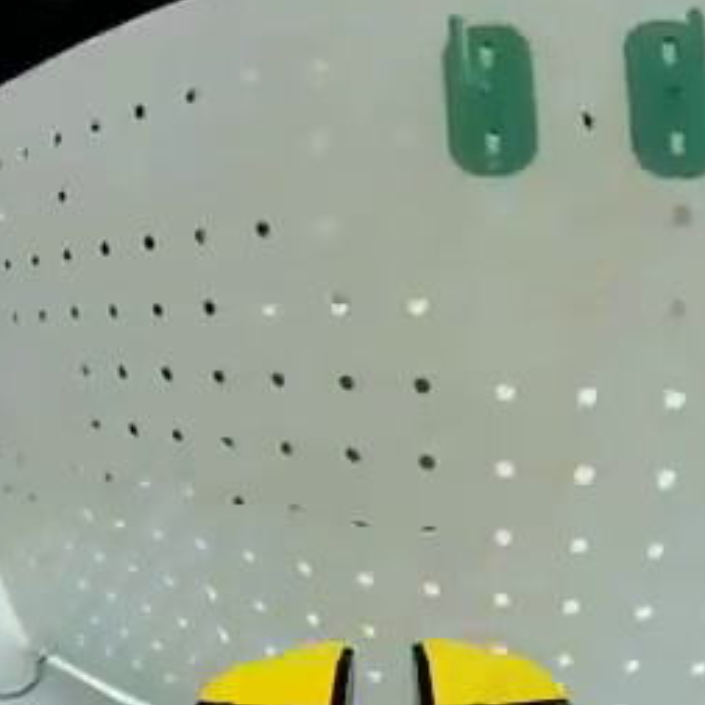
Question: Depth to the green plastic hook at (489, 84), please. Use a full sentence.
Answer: The green plastic hook at (489, 84) is at a depth of 14.9 cm.

